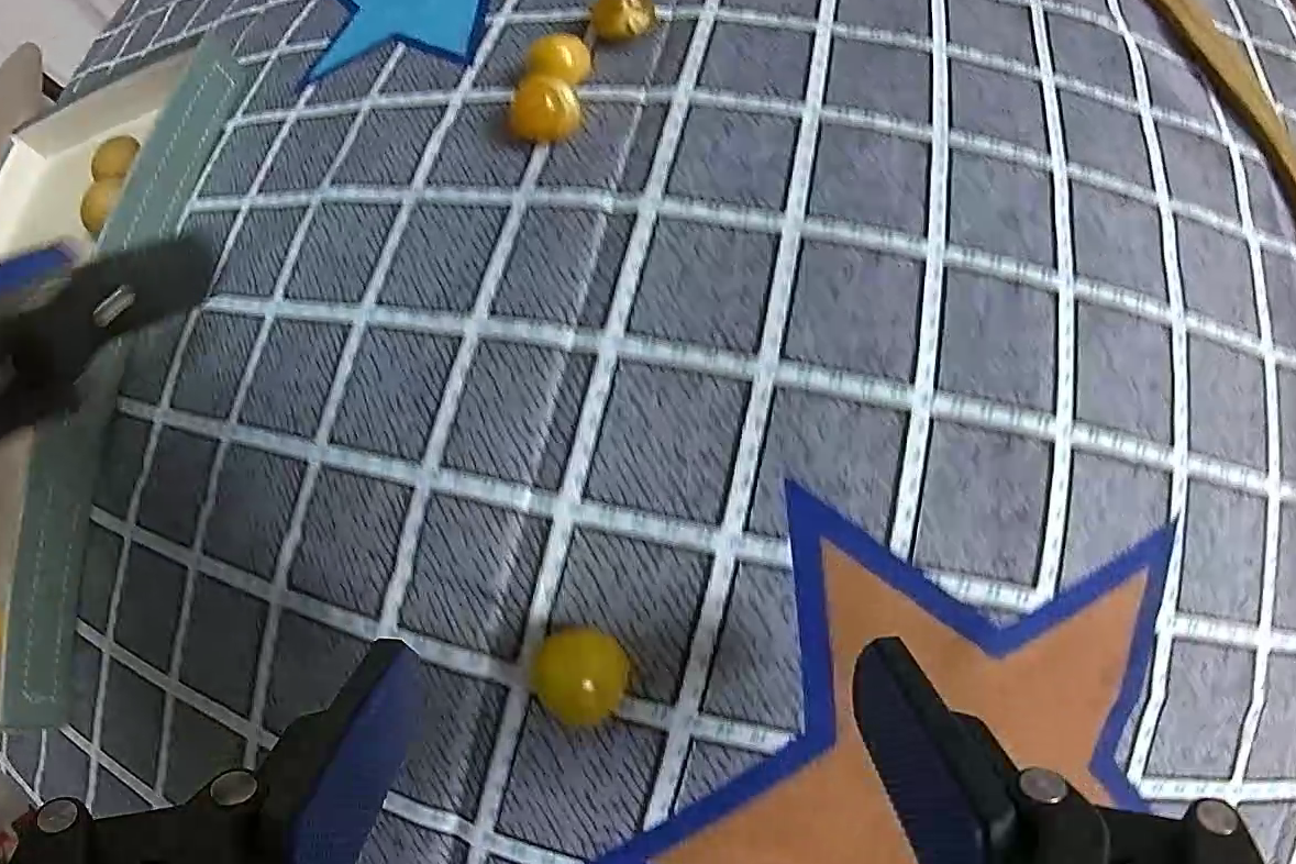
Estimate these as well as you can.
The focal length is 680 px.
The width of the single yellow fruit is 0.9 inches.
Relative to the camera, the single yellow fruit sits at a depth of 5.5 inches.
